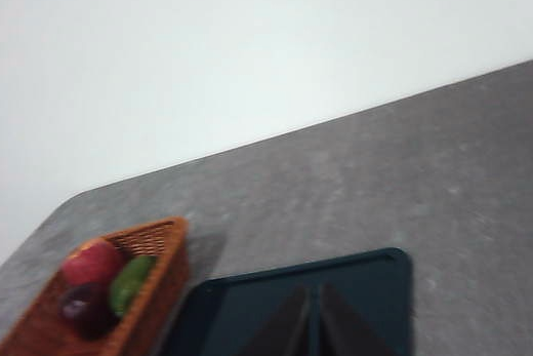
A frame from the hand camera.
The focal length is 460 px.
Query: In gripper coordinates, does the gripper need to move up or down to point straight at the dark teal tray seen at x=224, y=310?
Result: down
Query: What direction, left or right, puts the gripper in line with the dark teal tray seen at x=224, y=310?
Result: left
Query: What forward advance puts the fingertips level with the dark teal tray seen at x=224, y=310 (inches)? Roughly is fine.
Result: 13
